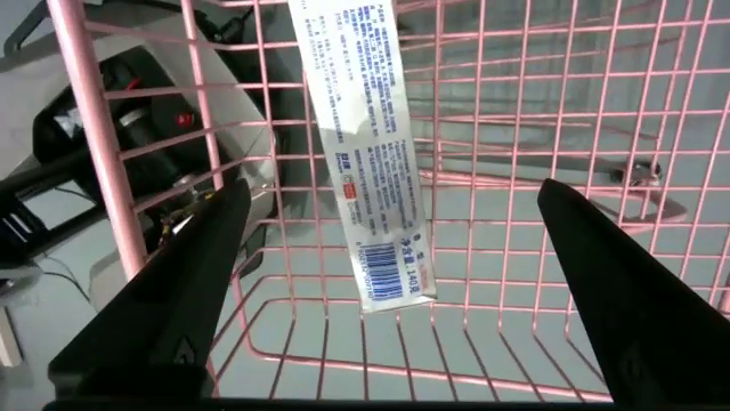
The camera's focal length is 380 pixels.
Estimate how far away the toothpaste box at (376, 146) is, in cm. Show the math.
Real size ≈ 3.9 cm
Edges: (327, 158), (412, 138)
Size in the image = √((412 - 327)² + (158 - 138)²) = 87 px
Depth = focal length · real size / size in the image = 380 · 3.9 / 87 = 17.0 cm
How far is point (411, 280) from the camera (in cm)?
18.9
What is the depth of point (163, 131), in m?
0.652
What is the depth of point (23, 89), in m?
0.662
